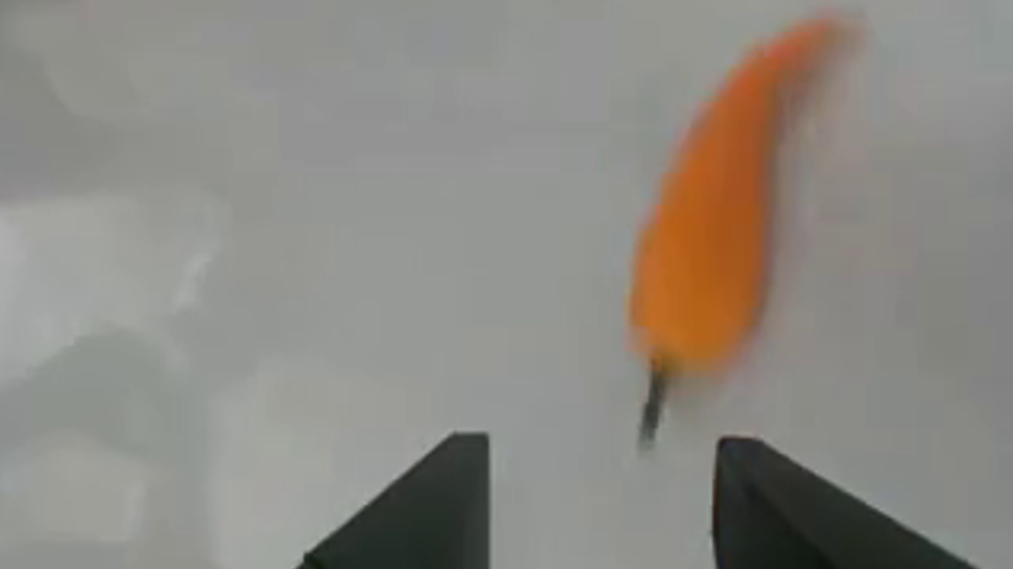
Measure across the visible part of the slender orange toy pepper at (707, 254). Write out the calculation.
True size: about 6.8 cm
Edge pixels: (643, 445), (782, 33)
Size in the image = sqrt((782 - 643)^2 + (445 - 33)^2) = 435 px
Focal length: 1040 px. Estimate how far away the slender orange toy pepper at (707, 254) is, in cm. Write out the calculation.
Depth = focal length * true size / size in the image = 1040 * 6.8 / 435 = 16.3 cm
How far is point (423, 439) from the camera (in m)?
0.198
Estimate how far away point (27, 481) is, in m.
0.279
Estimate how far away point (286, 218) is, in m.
0.207
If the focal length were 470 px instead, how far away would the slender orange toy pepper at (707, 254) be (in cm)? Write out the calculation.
Depth = focal length * true size / size in the image = 470 * 6.8 / 435 = 7.3 cm
